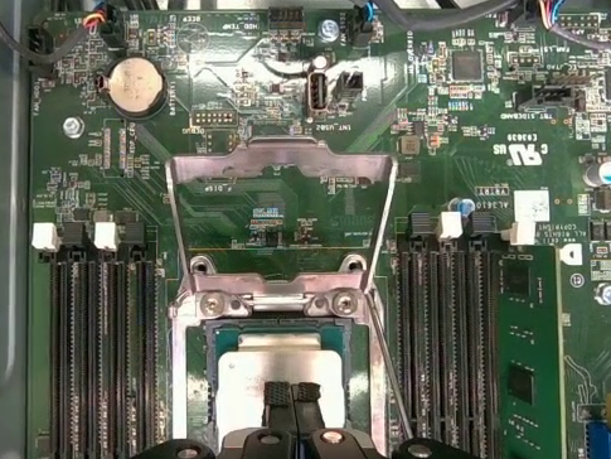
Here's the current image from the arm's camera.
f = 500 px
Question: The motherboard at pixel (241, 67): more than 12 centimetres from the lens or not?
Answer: Yes

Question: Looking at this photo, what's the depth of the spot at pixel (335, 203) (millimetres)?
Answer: 184 millimetres

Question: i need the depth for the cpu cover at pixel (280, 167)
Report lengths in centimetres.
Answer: 18 centimetres

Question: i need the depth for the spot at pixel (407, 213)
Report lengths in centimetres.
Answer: 19 centimetres

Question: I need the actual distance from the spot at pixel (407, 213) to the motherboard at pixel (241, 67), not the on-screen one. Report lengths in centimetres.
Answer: 8 centimetres

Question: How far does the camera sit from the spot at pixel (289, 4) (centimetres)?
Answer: 20 centimetres

